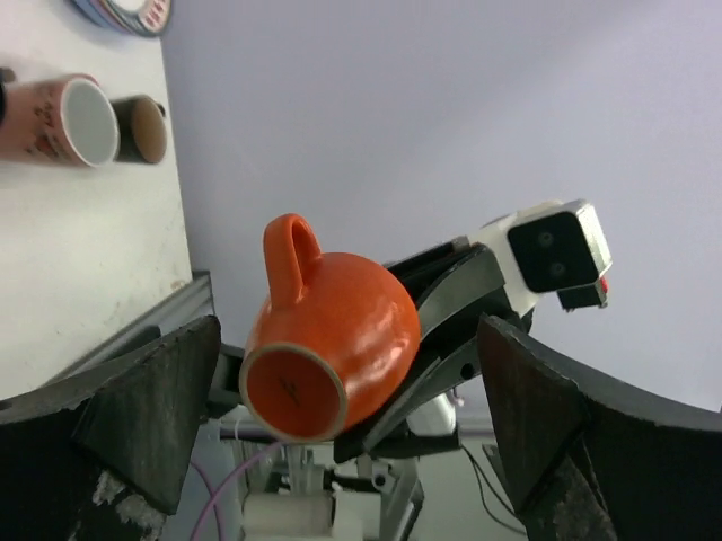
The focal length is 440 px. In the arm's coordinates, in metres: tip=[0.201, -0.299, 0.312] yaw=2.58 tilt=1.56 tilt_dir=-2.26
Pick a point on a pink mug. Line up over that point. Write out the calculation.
Pink mug: at (63, 118)
Spot straight below the gripper: (343, 346)
Error right in the picture ≈ 0.046 m (measured in the arm's xy plane; from this camera angle, the point appears left of the landing spot)
Error up in the picture ≈ 0.210 m
Picture right, in the arm's axes = (cos(yaw), sin(yaw)) = (cos(2.58), sin(2.58)) = (-0.846, 0.533)
Picture up, in the arm's axes = (-sin(yaw), cos(yaw)) = (-0.533, -0.846)
Move = error right · picture right + error up · picture up = 0.046 · (-0.846, 0.533) + 0.210 · (-0.533, -0.846) = (-0.151, -0.153) m
New position = tip + move = (0.201, -0.299) + (-0.151, -0.153) = (0.050, -0.452) m
Distance to move = √((-0.151)² + (-0.153)²) = 0.215 m
Already lined up (within 0.02 m)? 0.215 ≥ 0.02, so no
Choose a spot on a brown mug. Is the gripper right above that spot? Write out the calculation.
Brown mug: at (141, 126)
Spot straight below the gripper: (343, 346)
Error right in the picture ≈ 0.123 m (measured in the arm's xy plane; from this camera angle, the point appears left of the landing spot)
Error up in the picture ≈ 0.303 m
Picture right, in the arm's axes = (cos(yaw), sin(yaw)) = (cos(2.58), sin(2.58)) = (-0.846, 0.533)
Picture up, in the arm's axes = (-sin(yaw), cos(yaw)) = (-0.533, -0.846)
Move = error right · picture right + error up · picture up = 0.123 · (-0.846, 0.533) + 0.303 · (-0.533, -0.846) = (-0.266, -0.191) m
New position = tip + move = (0.201, -0.299) + (-0.266, -0.191) = (-0.065, -0.490) m
Distance to move = √((-0.266)² + (-0.191)²) = 0.327 m
Lined up (within 0.02 m)? 0.327 ≥ 0.02, so no
